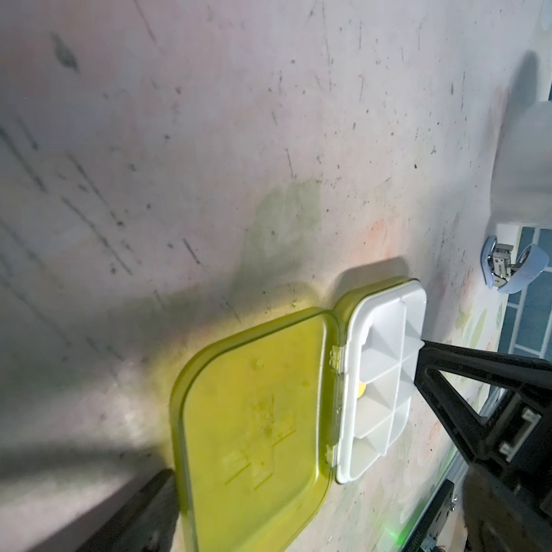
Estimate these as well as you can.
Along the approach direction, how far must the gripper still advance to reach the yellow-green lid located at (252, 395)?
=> 2.3 cm
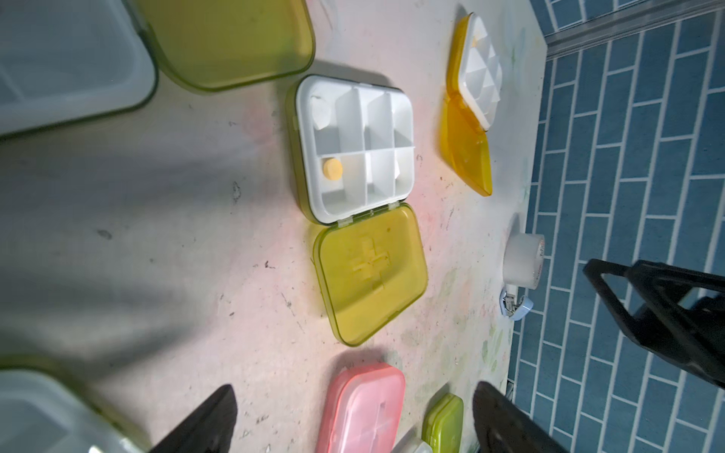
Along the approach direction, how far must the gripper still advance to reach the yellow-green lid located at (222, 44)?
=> 6.4 cm
